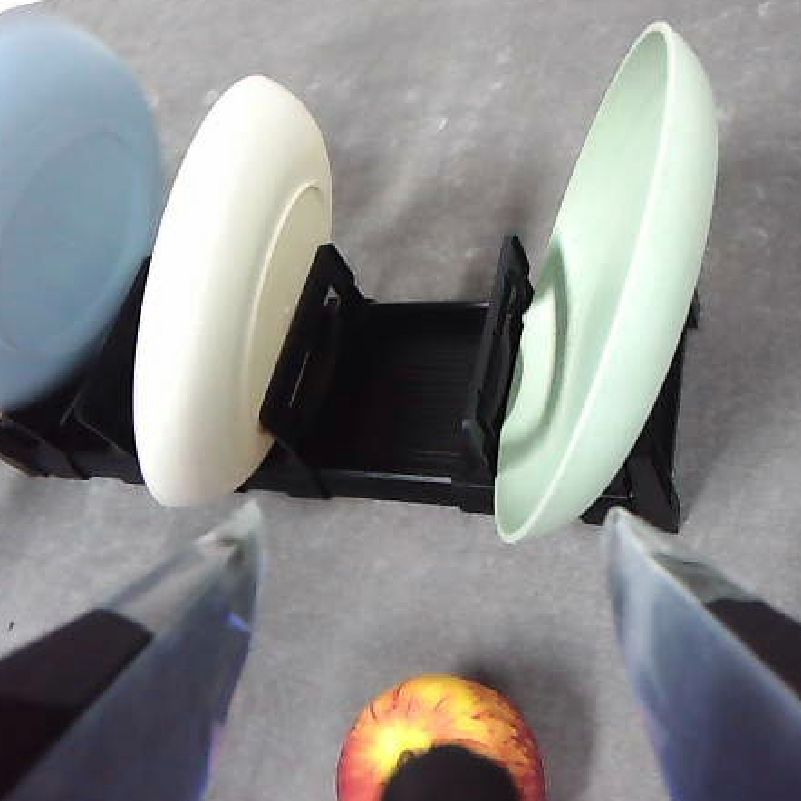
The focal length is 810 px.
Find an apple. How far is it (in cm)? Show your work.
Location: (435, 713)
Edge pixels: (345, 743), (535, 743)
Apparent span = 535 − 345 = 190 px
Physical span ≈ 6.9 cm
Depth = focal length × physical span ÷ apparent span = 810 × 6.9 ÷ 190 = 29.4 cm
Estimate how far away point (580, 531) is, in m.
0.372
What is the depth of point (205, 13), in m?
0.750
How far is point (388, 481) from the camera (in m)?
0.400
